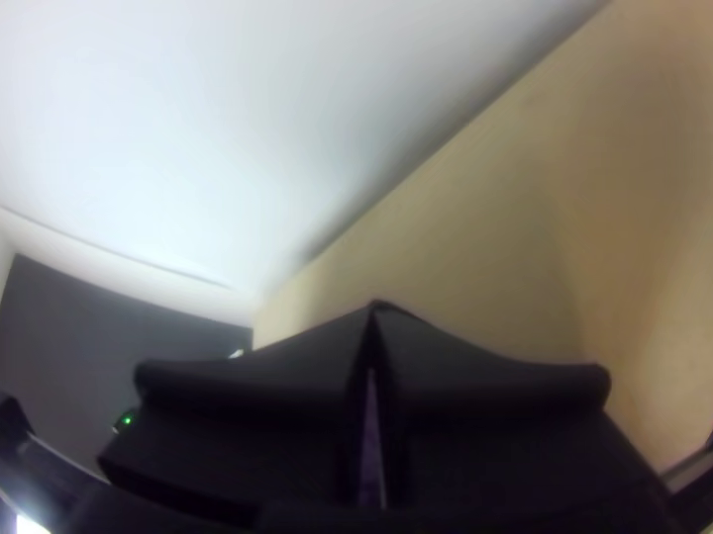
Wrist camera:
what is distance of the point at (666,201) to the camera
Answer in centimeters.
That's 16.9 centimeters.
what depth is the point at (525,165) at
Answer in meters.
Maybe 0.299 meters.
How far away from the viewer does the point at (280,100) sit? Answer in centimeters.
Estimated at 55.1 centimeters.
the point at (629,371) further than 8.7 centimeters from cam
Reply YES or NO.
YES
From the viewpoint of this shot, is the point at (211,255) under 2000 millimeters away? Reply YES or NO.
YES
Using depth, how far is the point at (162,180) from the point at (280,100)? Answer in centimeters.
My estimate is 40.9 centimeters.
